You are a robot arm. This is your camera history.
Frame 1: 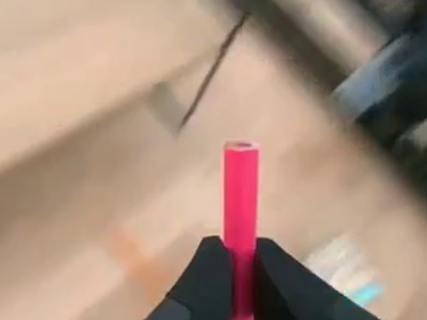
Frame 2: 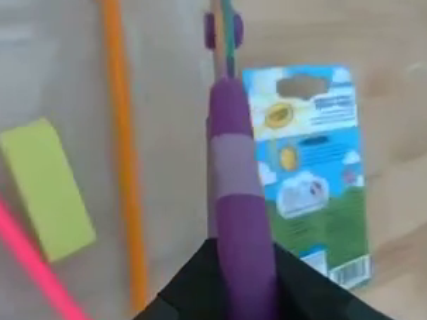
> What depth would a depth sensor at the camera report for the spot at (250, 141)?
Approximately 10.2 centimeters.
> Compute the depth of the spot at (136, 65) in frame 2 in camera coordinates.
About 19.2 centimeters from the camera.
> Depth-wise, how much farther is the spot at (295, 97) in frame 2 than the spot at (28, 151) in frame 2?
by 5.1 centimeters
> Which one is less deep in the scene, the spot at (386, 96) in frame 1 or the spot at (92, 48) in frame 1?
The spot at (92, 48) in frame 1 is closer.
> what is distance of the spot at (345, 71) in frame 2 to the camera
Looks like 23.1 centimeters.
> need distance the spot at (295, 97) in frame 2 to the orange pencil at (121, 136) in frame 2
My estimate is 8.1 centimeters.
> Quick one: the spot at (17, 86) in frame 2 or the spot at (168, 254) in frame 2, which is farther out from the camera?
It would be the spot at (168, 254) in frame 2.
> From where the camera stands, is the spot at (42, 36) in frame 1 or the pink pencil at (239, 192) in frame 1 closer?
The pink pencil at (239, 192) in frame 1 sits closer.
